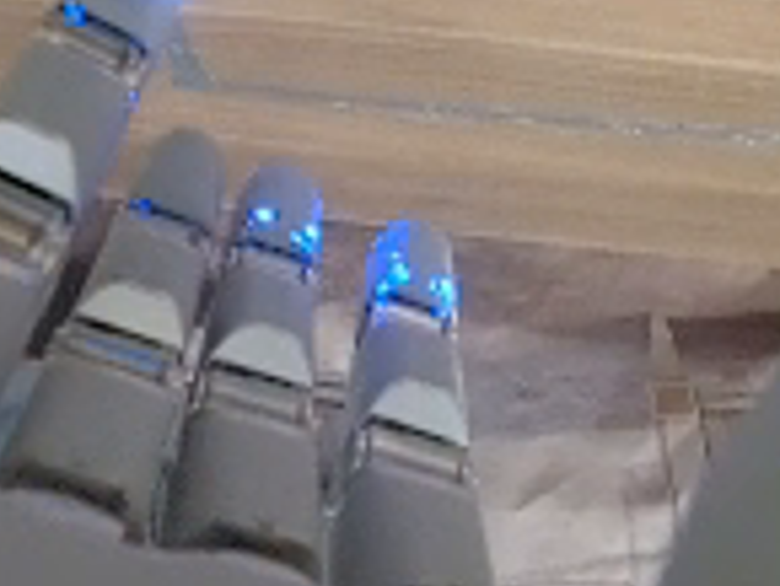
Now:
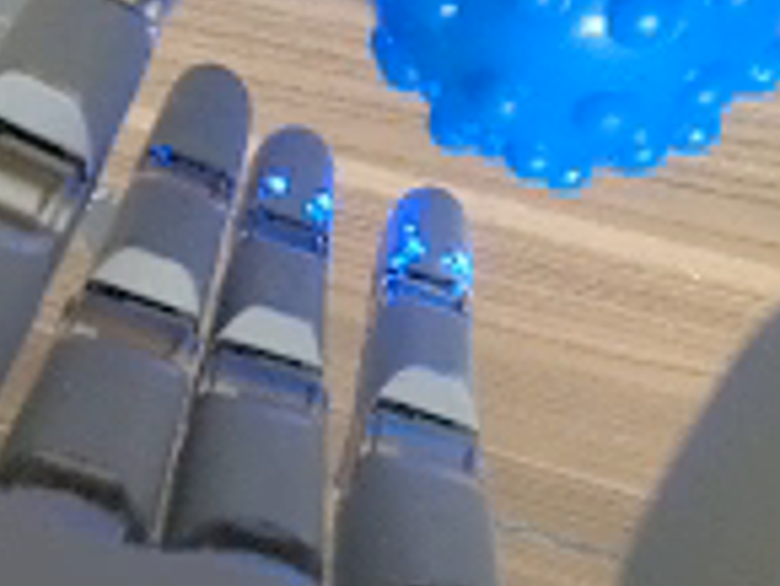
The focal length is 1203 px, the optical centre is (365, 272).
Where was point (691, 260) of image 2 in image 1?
out of view
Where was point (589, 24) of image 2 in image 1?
out of view
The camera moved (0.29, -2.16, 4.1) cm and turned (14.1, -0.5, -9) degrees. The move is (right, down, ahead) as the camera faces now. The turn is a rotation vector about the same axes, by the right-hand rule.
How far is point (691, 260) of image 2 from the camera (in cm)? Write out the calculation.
In image 1: out of view, so can't triangulate
Depth by eye ≈ 28.2 cm
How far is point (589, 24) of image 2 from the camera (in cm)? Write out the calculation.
In image 1: out of view, so can't triangulate
Depth by eye ≈ 13.4 cm
